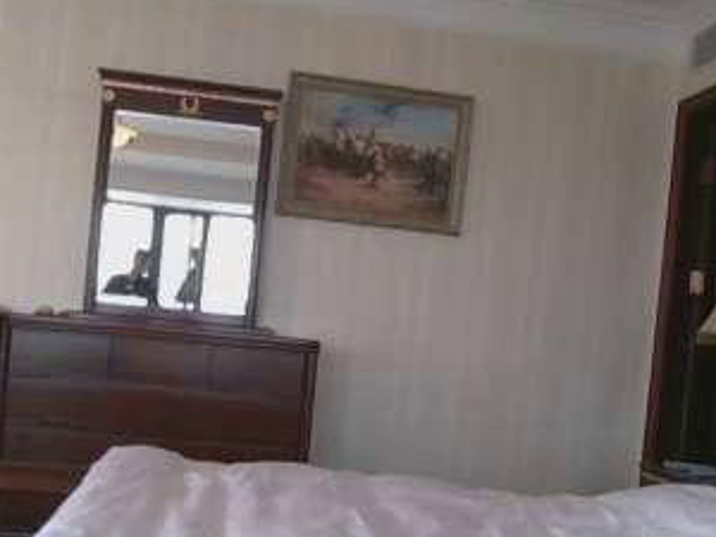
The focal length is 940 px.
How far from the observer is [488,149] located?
4.120 metres

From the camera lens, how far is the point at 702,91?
13.027ft

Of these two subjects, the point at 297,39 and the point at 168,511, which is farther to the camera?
the point at 297,39

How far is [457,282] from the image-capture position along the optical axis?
406.9cm

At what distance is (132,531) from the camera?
1270 millimetres

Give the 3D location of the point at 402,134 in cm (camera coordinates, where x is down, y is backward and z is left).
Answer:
(-56.1, -405.8, -18.9)

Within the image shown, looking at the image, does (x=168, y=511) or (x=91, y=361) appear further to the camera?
(x=91, y=361)

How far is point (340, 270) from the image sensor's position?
3998 mm

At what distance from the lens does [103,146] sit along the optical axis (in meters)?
3.816

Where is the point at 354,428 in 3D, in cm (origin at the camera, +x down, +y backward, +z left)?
(68.3, -396.9, 1.4)

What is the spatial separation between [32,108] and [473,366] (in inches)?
82.74

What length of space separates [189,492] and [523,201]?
2795 mm

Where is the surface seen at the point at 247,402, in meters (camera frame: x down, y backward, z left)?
(0.490, -3.415, 0.403)

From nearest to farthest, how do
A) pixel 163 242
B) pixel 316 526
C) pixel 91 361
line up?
pixel 316 526 < pixel 91 361 < pixel 163 242

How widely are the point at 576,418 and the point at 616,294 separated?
0.582 metres

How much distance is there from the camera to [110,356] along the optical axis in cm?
335.8

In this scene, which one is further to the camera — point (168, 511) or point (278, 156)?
point (278, 156)

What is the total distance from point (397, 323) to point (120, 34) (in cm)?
163.5

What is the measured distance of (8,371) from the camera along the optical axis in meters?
3.313

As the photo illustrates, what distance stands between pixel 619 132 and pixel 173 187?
1.959 meters

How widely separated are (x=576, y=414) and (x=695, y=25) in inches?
69.83

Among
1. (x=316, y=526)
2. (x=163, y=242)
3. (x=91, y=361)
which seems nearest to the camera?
(x=316, y=526)

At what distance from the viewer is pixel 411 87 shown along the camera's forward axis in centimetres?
407.3
